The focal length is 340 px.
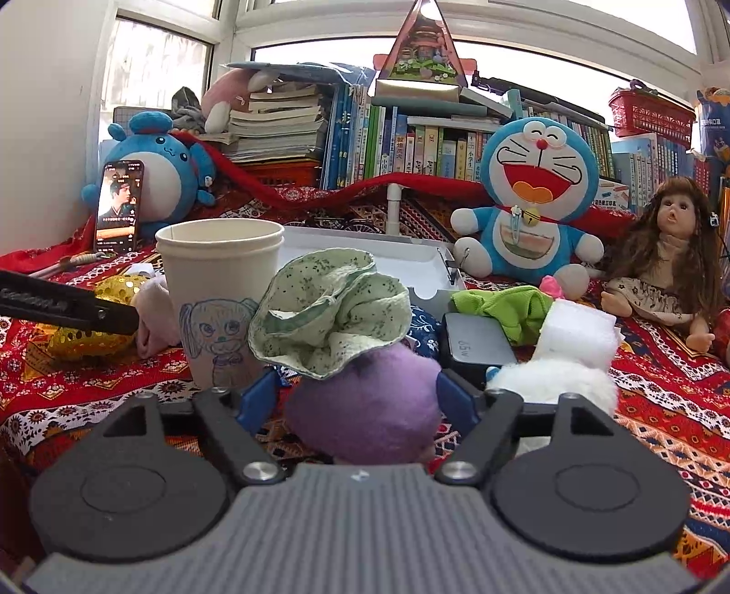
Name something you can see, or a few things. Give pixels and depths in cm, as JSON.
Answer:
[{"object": "speckled green cloth", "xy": [329, 311], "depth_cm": 14.8}, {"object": "white fluffy toy", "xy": [548, 375], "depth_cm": 14.5}, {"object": "dark charger", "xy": [475, 338], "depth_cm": 20.3}, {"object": "purple plush ball", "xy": [365, 407], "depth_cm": 14.1}, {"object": "paper cup", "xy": [219, 293], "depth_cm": 16.3}, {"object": "bright green cloth", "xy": [502, 302], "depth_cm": 23.2}]

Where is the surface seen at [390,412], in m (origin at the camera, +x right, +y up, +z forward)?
(0.012, -0.051, 0.138)

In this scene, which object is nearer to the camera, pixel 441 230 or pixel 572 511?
pixel 572 511

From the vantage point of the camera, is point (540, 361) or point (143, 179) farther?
point (143, 179)

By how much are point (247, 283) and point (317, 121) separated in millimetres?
485

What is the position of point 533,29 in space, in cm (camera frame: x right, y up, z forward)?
(41.0, 62.6, 55.1)

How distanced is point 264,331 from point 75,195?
58.0cm

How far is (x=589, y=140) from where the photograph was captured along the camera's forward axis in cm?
52.2

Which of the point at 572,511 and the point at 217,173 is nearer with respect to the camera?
the point at 572,511

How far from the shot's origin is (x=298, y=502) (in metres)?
0.048

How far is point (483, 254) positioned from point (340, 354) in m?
0.352

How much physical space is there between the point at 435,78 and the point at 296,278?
2.025 feet

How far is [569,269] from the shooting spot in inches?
15.01

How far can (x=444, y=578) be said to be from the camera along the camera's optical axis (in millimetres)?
32

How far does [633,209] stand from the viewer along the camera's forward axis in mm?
492

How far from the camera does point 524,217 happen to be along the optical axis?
40.4 cm

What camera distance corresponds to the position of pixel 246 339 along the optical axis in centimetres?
18.2

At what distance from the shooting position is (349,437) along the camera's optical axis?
14.1 cm
